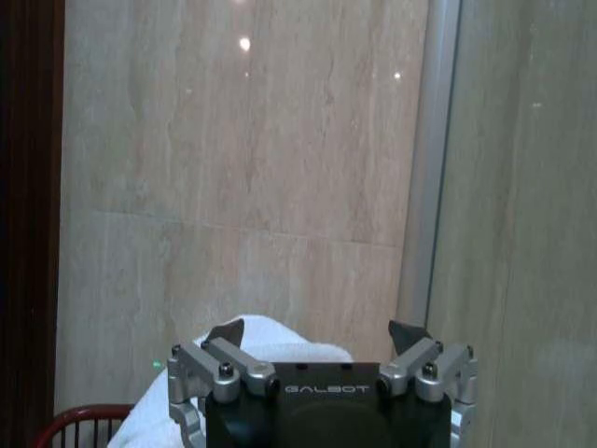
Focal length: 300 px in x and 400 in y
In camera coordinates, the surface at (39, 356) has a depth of 0.393 m.
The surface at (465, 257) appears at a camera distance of 0.459 m.
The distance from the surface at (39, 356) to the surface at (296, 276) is 0.350 m.
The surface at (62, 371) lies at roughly 0.415 m from the camera.
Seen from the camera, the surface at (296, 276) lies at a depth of 0.460 m.
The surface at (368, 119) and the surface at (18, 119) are 0.463 m apart.
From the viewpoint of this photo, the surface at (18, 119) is 0.371 m away.
